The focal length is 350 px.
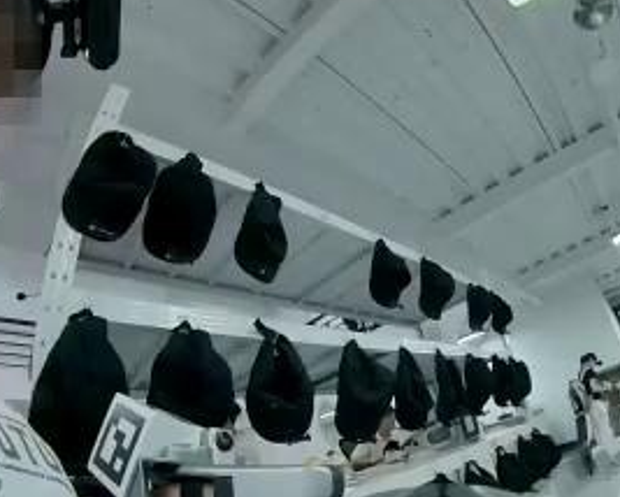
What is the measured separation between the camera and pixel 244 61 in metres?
1.789

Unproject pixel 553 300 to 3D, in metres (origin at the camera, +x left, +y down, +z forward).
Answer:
(-3.530, 0.702, 4.265)

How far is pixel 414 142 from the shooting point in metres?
2.304

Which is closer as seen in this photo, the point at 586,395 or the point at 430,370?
the point at 430,370

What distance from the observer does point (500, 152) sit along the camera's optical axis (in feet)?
7.703

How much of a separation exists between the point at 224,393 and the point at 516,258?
4170 mm

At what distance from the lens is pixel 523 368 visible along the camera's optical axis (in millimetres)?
1508

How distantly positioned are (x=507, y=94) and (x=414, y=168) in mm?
837

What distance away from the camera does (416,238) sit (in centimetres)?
286.4

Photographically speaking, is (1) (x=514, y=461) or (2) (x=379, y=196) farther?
(2) (x=379, y=196)

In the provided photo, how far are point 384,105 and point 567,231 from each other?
9.337 ft

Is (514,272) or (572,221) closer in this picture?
(572,221)

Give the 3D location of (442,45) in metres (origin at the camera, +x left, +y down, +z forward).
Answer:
(-0.616, -1.111, 1.700)

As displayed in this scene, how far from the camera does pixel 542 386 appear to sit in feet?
13.250

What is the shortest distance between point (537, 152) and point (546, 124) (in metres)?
0.291

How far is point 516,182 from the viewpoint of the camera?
8.113ft

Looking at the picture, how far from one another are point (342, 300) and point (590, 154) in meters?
2.132

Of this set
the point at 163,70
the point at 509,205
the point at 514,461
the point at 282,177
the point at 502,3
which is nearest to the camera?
the point at 514,461

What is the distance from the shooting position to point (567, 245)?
356.0 centimetres

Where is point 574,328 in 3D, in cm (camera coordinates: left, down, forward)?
(-369.9, 108.3, 392.0)

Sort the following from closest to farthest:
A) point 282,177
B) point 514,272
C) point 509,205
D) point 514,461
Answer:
point 514,461, point 282,177, point 509,205, point 514,272

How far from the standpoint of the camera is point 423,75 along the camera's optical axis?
6.123 feet

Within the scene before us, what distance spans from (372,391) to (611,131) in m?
2.636
